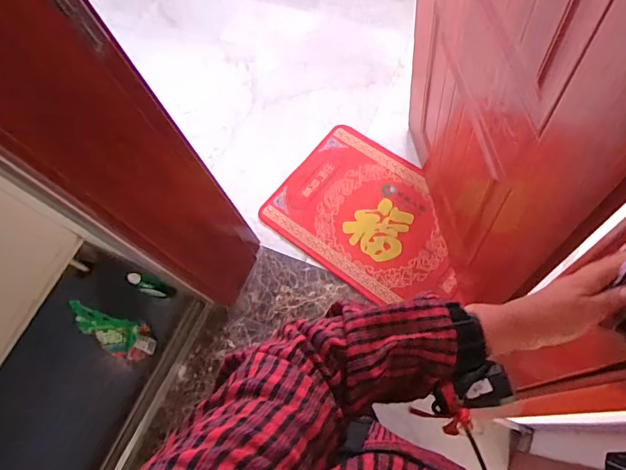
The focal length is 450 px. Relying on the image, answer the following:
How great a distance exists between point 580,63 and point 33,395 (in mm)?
1546

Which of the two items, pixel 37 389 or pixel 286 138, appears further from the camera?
pixel 286 138

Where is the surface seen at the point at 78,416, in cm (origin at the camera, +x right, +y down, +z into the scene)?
(-72.0, 55.9, 144.0)

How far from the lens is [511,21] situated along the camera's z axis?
0.666 metres

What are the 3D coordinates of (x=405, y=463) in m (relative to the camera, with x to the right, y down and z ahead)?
(0.069, 0.169, 0.327)

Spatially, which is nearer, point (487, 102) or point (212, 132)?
point (487, 102)

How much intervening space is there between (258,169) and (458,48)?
35.09 inches

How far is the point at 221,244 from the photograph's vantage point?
1.427 meters

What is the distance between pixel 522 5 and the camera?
62.6cm

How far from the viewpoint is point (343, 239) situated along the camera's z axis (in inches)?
59.34

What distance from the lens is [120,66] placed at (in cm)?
81.8

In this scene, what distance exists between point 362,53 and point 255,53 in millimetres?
450

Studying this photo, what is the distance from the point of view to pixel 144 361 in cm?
144.7

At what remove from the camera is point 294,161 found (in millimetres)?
1667

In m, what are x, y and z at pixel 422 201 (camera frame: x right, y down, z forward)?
(0.382, -0.117, 1.519)

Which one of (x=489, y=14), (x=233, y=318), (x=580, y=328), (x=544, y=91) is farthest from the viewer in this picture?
(x=233, y=318)

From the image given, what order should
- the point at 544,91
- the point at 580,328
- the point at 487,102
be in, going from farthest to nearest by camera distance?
the point at 487,102, the point at 544,91, the point at 580,328

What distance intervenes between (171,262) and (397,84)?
1.008 metres

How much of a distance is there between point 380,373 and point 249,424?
0.473 ft

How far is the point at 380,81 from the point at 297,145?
45.4cm

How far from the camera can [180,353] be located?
147.6 centimetres

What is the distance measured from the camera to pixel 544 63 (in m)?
0.595
